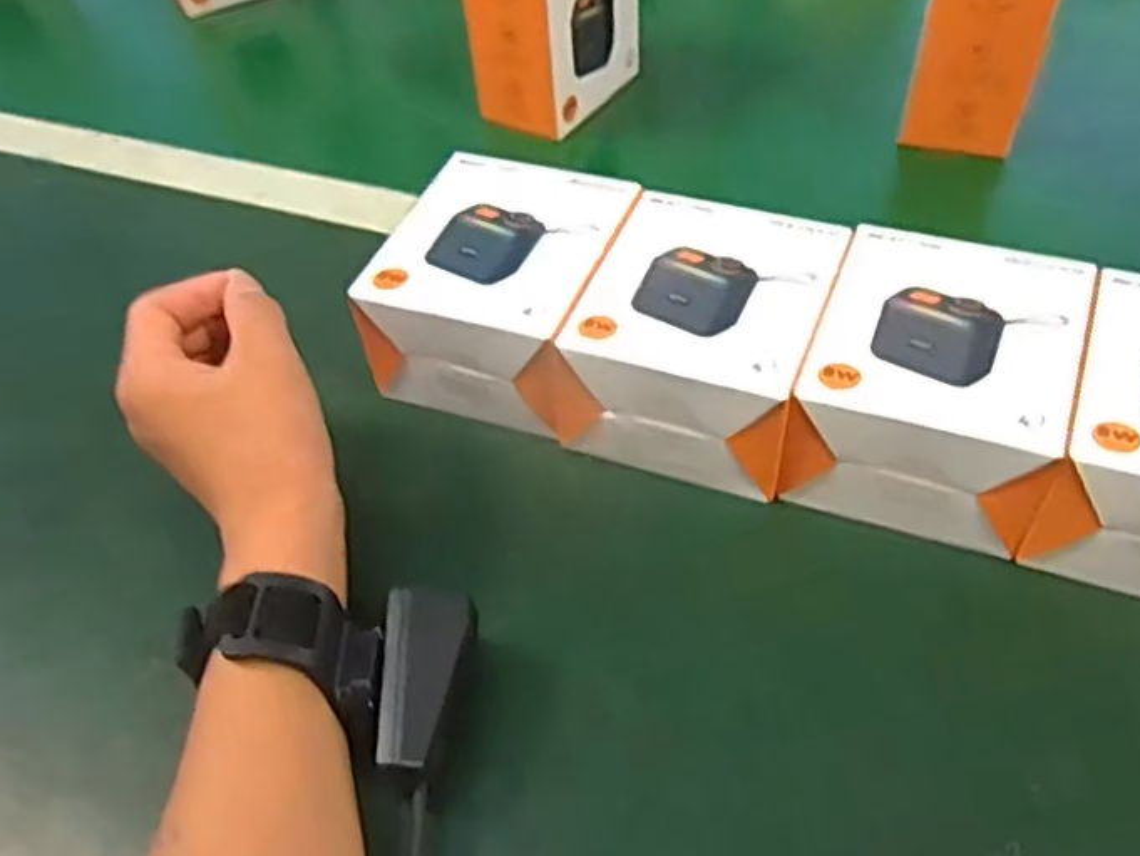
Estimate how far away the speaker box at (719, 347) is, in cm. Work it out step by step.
Endpoints: (727, 204), (650, 471)
Physical span ≈ 12.4 cm
Span in pixels = sqrt((727 - 650)^2 + (471 - 204)^2) = 278 px
Focal length ≈ 960 px
Depth = focal length * physical span / span in pixels = 960 * 12.4 / 278 = 42.8 cm
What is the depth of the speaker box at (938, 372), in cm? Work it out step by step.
Endpoints: (968, 242), (914, 536)
Physical span ≈ 12.6 cm
Span in pixels = sqrt((968 - 914)^2 + (536 - 242)^2) = 299 px
Depth = focal length * physical span / span in pixels = 960 * 12.6 / 299 = 40.5 cm
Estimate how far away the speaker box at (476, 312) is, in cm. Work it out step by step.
Endpoints: (523, 162), (433, 410)
Physical span ≈ 12.6 cm
Span in pixels = sqrt((523 - 433)^2 + (410 - 162)^2) = 264 px
Depth = focal length * physical span / span in pixels = 960 * 12.6 / 264 = 45.8 cm
